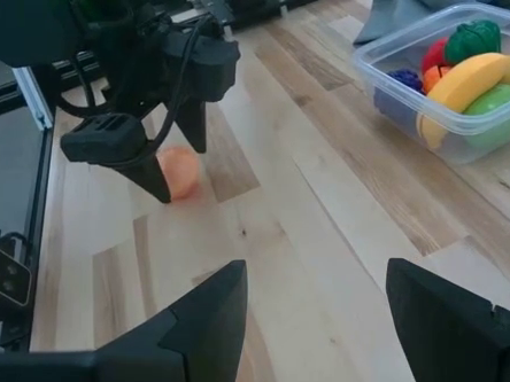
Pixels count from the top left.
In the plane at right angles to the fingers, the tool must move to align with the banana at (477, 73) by 15.7 cm right and 5.2 cm up.
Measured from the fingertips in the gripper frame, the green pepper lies 16.4 cm right, 8.1 cm up and 27.6 cm forward.
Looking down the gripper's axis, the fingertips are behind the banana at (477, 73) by 24.5 cm.
